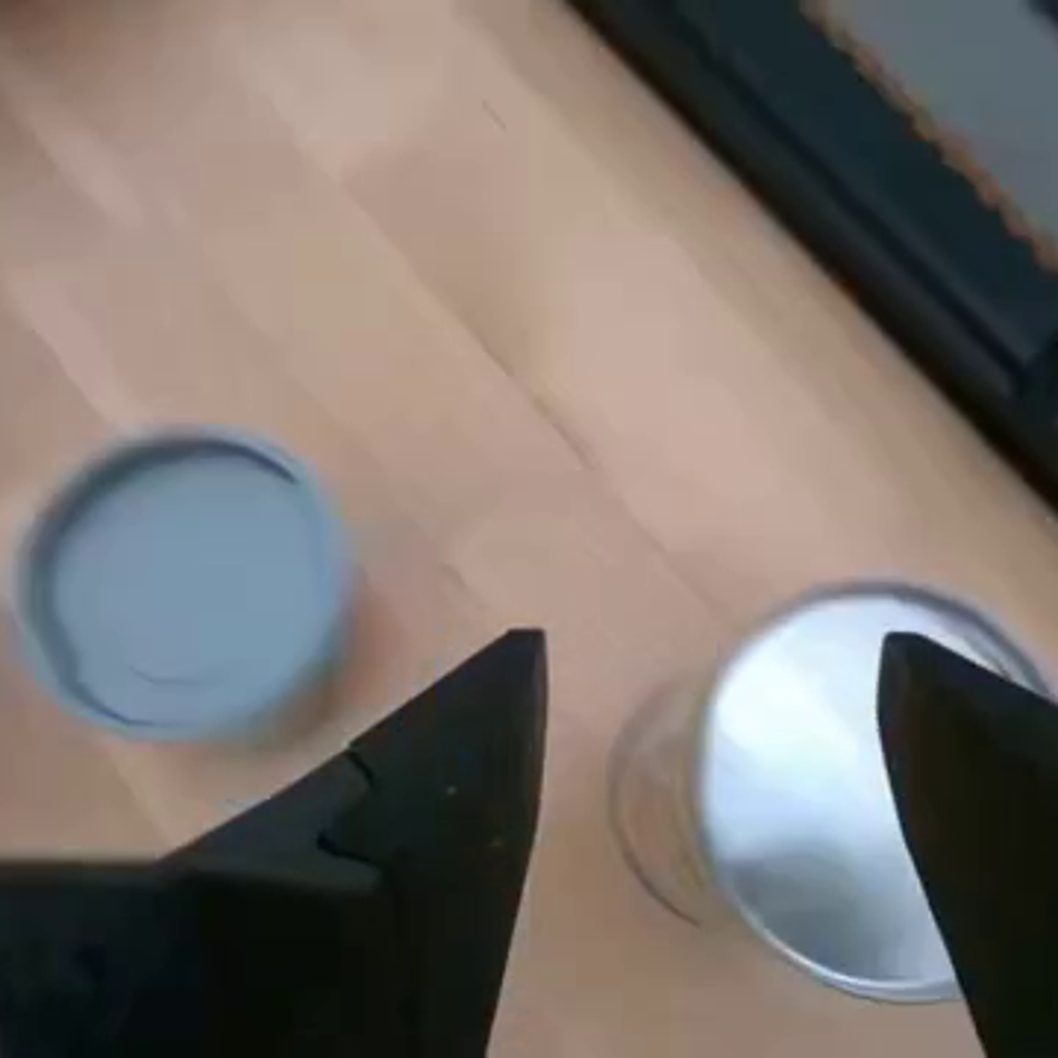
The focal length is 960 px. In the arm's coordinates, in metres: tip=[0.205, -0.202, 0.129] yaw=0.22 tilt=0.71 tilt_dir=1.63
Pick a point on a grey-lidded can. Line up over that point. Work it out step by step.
Grey-lidded can: pixel (750, 783)
Going straight down, the gripper lands at: (587, 784)
Gap right in the picture ≈ 0.017 m
Gap up in the picture ≈ -0.007 m
Picture right, in the arm's axes = (cos(yaw), sin(yaw)) = (cos(0.22), sin(0.22)) = (0.976, 0.218)
Picture up, in the arm's axes = (-sin(yaw), cos(yaw)) = (-0.218, 0.976)
Move = gap right × picture right + gap up × picture up = 0.017 × (0.976, 0.218) + (-0.007) × (-0.218, 0.976) = (0.018, -0.003) m
New position = tip + move = (0.205, -0.202) + (0.018, -0.003) = (0.223, -0.205) m
Distance to move = √(0.018² + (-0.003)²) = 0.018 m
Lined up before the move (within 0.02 m)? 0.018 < 0.02, so yes
